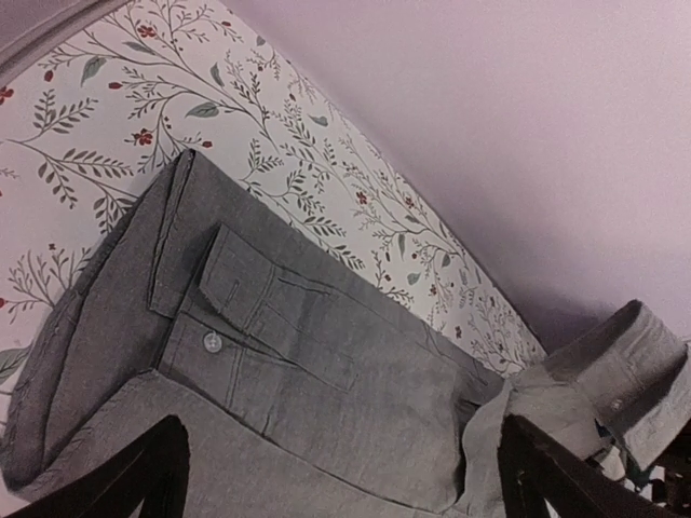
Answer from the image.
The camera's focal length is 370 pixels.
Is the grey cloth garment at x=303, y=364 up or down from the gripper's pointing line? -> down
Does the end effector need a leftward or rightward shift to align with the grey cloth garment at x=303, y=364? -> left
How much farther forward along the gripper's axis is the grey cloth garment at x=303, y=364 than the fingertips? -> around 5.1 inches
